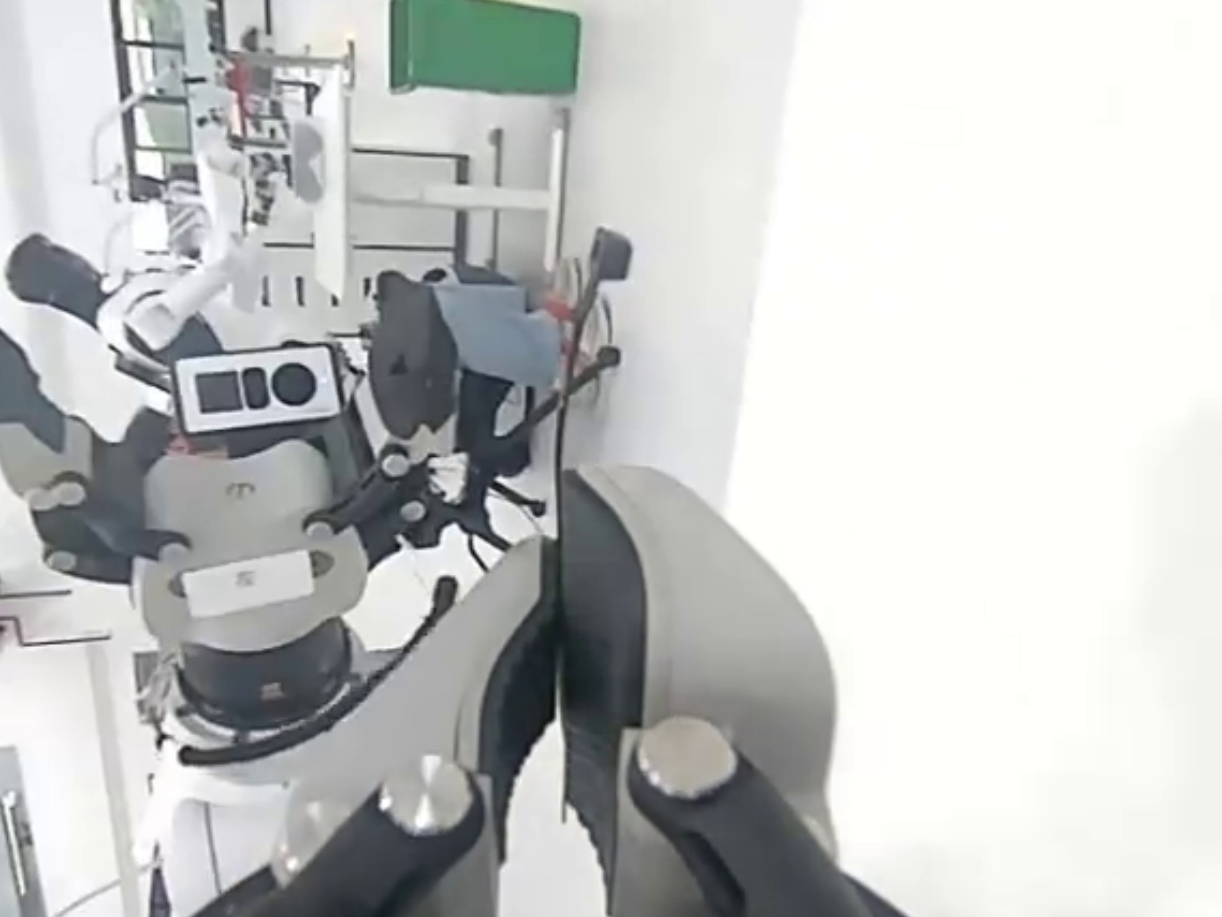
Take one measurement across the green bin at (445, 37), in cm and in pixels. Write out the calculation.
Physical size ~ 48.9 cm
Edges: (388, 37), (577, 42)
Apparent size = sqrt((577 - 388)**2 + (42 - 37)**2) = 189 px
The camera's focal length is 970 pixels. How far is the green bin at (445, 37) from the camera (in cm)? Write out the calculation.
Depth = focal length * physical size / apparent size = 970 * 48.9 / 189 = 251.0 cm
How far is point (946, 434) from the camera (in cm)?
37.6
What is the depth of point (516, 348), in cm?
242.4
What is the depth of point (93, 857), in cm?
603.6
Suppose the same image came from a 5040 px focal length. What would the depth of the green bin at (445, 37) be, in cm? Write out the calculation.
Depth = focal length * physical size / apparent size = 5040 * 48.9 / 189 = 1304.0 cm
